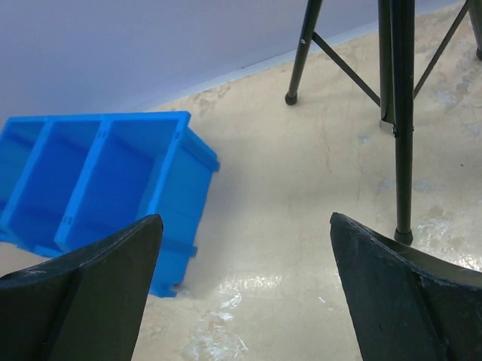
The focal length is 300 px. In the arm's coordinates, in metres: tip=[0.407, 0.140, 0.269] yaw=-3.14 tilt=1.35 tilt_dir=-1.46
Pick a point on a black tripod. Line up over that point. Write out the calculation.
Black tripod: pixel (395, 13)
Where the gripper would land: (333, 282)
Offset right in the image ≈ 0.095 m
Offset up in the image ≈ 0.124 m
Image right, in the arm's axes = (cos(yaw), sin(yaw)) = (cos(-3.14), sin(-3.14)) = (-1.000, -0.002)
Image up, in the arm's axes = (-sin(yaw), cos(yaw)) = (0.002, -1.000)
Move = offset right × image right + offset up × image up = 0.095 × (-1.000, -0.002) + 0.124 × (0.002, -1.000) = (-0.095, -0.124) m
Goal = tip + move = (0.407, 0.140) + (-0.095, -0.124) = (0.312, 0.016) m
Distance to move = √((-0.095)² + (-0.124)²) = 0.156 m
Lined up already (within 0.02 m)? 0.156 ≥ 0.02, so no
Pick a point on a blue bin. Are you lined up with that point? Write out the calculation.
Blue bin: pixel (99, 172)
Where the gripper would land: (333, 282)
Offset right in the image ≈ -0.301 m
Offset up in the image ≈ 0.158 m
Image right, in the arm's axes = (cos(yaw), sin(yaw)) = (cos(-3.14), sin(-3.14)) = (-1.000, -0.002)
Image up, in the arm's axes = (-sin(yaw), cos(yaw)) = (0.002, -1.000)
Move = offset right × image right + offset up × image up = -0.301 × (-1.000, -0.002) + 0.158 × (0.002, -1.000) = (0.301, -0.157) m
Goal = tip + move = (0.407, 0.140) + (0.301, -0.157) = (0.708, -0.017) m
Distance to move = √(0.301² + (-0.157)²) = 0.339 m
Lined up (within 0.02 m)? 0.339 ≥ 0.02, so no
